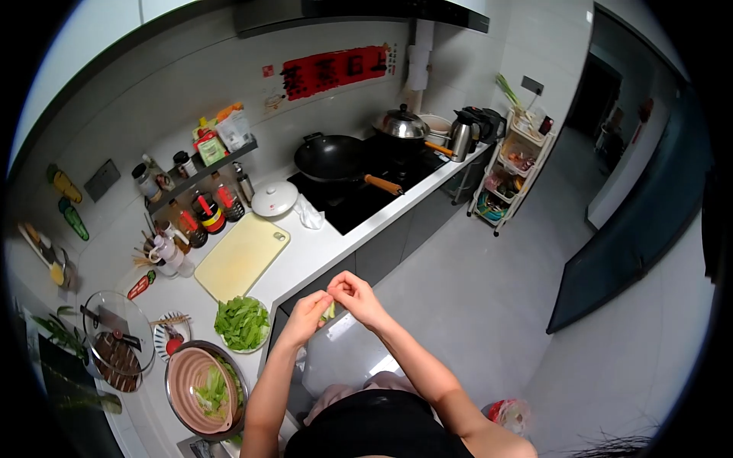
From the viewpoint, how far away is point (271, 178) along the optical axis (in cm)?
109.2

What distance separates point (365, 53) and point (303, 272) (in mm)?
1057

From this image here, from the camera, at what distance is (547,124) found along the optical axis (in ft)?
3.86

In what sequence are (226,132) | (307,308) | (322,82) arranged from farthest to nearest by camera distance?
(322,82)
(226,132)
(307,308)

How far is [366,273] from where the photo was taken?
4.209ft

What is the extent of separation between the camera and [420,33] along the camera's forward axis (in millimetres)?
962

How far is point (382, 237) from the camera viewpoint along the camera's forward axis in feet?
3.60

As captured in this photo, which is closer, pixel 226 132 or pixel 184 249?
pixel 226 132

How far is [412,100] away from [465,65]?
0.43m

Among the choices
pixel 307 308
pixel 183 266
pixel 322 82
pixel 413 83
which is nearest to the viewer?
pixel 307 308

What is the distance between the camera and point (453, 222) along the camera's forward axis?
1.89 metres

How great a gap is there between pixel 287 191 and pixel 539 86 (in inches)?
71.20

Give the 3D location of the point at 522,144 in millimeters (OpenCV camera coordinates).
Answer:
(1224, -614, 1400)

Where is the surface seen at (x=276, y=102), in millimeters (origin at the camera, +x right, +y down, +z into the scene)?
(-347, -502, 817)

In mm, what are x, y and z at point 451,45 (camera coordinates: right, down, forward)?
(530, -1055, 1003)

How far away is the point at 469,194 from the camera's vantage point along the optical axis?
1938 millimetres

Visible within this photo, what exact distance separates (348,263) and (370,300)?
1.968 feet

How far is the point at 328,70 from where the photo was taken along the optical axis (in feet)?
2.90

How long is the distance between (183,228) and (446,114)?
5.335 feet

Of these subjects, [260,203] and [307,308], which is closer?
[307,308]

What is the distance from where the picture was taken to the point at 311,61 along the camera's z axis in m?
0.80

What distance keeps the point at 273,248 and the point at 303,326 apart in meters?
0.53
